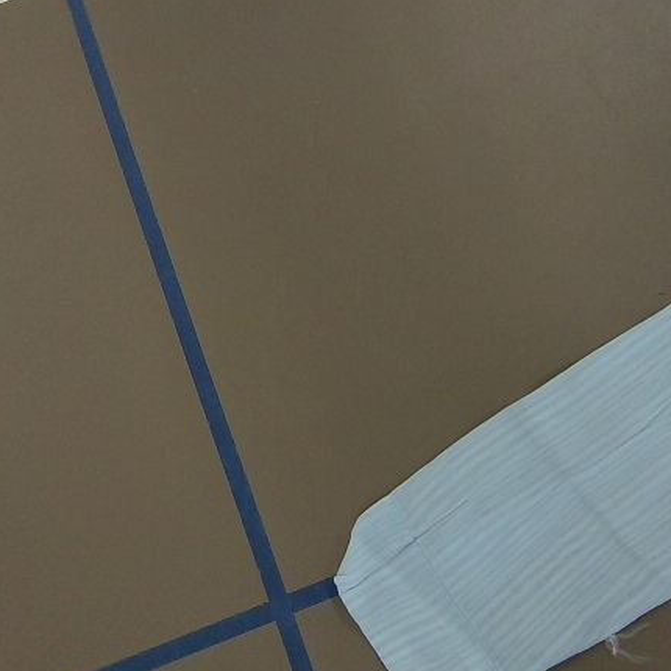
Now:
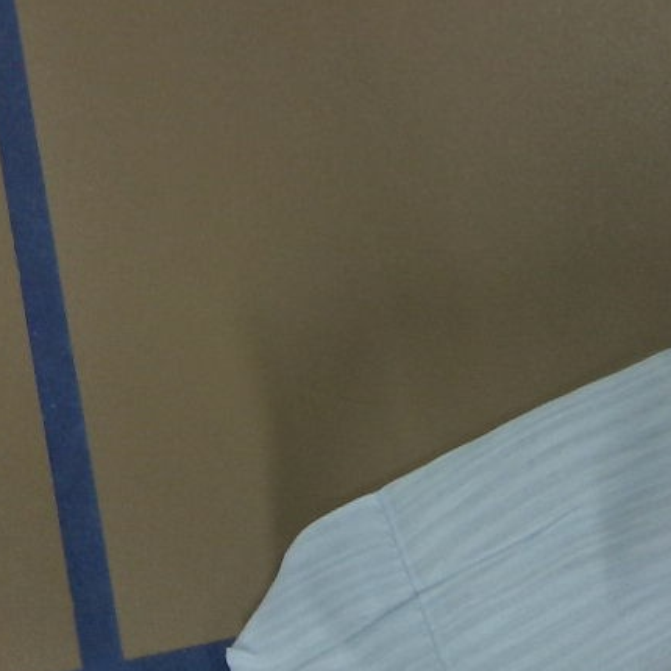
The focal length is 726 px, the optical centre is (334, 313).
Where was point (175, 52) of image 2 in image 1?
[262, 308]
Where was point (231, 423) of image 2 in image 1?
[317, 474]
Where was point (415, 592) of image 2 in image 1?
[414, 537]
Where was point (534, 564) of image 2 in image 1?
[467, 515]
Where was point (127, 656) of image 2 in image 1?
[288, 591]
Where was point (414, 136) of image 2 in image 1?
[377, 327]
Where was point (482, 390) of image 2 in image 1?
[429, 439]
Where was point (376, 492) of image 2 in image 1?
[388, 494]
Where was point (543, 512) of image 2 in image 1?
[467, 490]
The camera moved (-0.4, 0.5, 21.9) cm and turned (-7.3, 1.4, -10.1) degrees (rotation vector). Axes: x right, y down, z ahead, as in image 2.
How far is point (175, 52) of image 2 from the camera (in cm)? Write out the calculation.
Match in image 1: (262, 308)
Lens distortion: small
Without the rotation = (262, 308) rotated by (7.3, -1.4, 10.1) degrees = (254, 201)
Shift in y = 201 - 52 = 149 px
Pixels from centre = 201 - 313 = -112 px
Depth = (focal length * move down - pixels from centre * move ahead) / shift = (726 * 0.5 - (-112) * 21.9) / 149 = (363 - (-2452.8)) / 149 = 2815.8 / 149 = 18.9 cm
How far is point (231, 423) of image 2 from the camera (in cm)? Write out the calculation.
Match in image 1: (317, 474)
Lens distortion: small
Without the rotation = (317, 474) rotated by (7.3, -1.4, 10.1) degrees = (280, 373)
Shift in y = 373 - 423 = -50 px
Pixels from centre = 373 - 313 = 60 px
Depth = (focal length * move down - pixels from centre * move ahead) / shift = (726 * 0.5 - 60 * 21.9) / (-50) = (363 - 1314) / (-50) = -951 / (-50) = 19.0 cm
